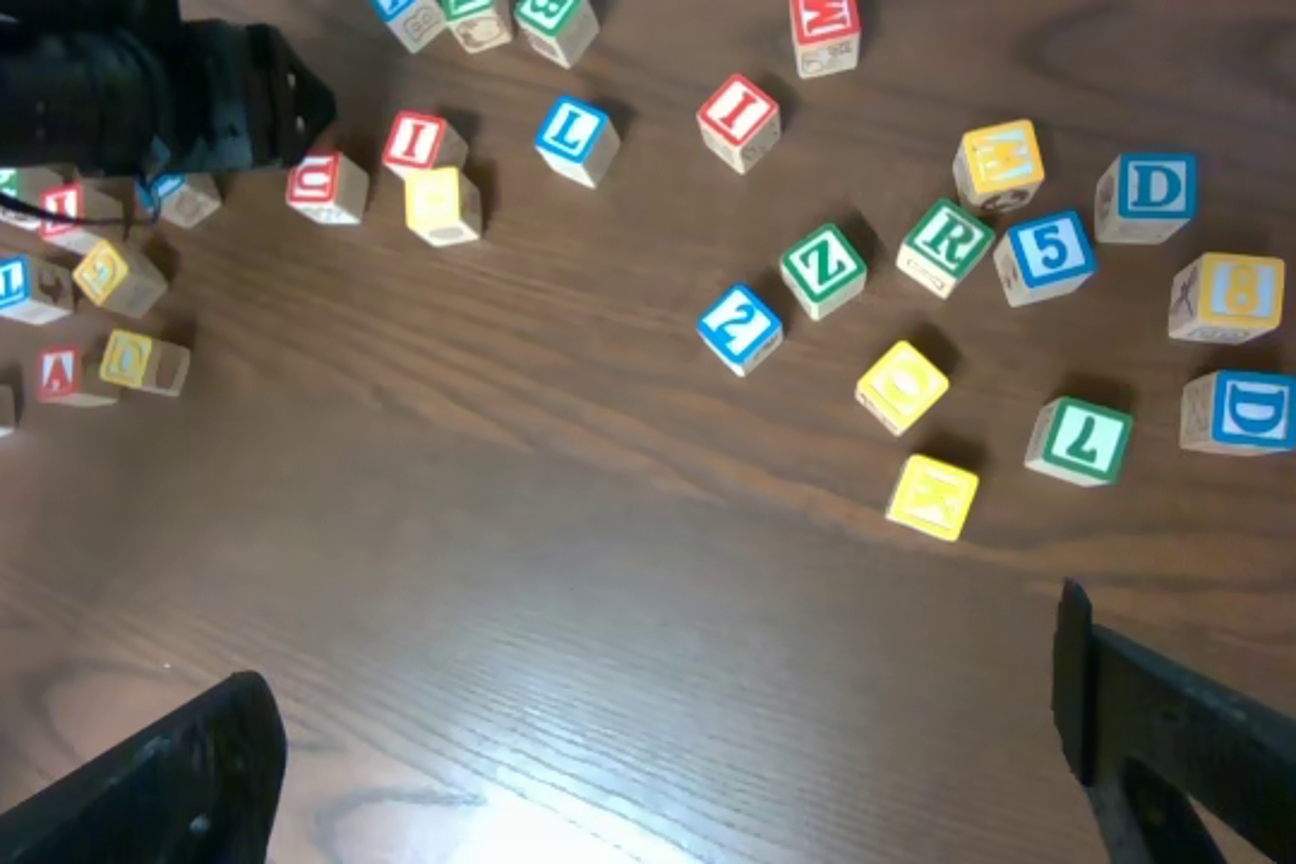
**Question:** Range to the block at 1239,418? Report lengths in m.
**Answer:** ~0.318 m

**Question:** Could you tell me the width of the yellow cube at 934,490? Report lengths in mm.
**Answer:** ~31 mm

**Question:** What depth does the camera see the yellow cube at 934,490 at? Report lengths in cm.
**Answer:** ~34.0 cm

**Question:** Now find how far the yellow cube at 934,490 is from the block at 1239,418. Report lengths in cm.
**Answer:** ~12.4 cm

